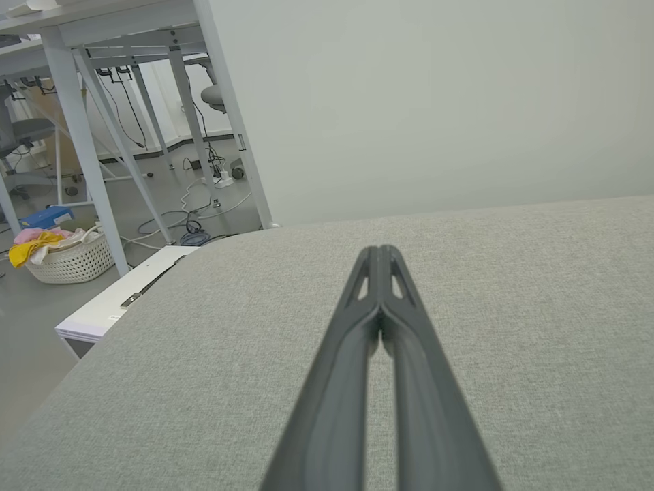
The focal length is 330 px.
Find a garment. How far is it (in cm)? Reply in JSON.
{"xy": [22, 251], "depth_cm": 106.3}
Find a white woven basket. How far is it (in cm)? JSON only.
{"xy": [73, 264], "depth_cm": 112.1}
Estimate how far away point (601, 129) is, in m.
0.614
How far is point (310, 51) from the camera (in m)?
0.597
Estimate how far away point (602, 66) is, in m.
0.561
